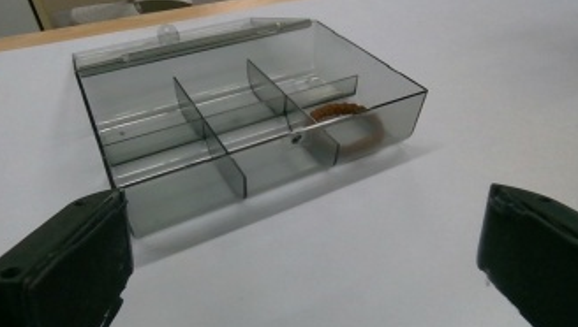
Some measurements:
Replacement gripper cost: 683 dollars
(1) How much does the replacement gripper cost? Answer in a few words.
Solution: 683 dollars
(2) Which one's further back, the point at 305,250 or the compartment box at 244,134?
Solution: the compartment box at 244,134
(3) Distance of the point at 295,201 from the lens?
Solution: approx. 0.220 meters
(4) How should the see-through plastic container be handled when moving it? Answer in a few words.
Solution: Grip gently and keep it level.
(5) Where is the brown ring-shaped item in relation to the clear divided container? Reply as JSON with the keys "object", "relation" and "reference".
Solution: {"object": "brown ring-shaped item", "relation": "in", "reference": "clear divided container"}
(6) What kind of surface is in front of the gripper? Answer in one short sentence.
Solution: It is a plain white tabletop.
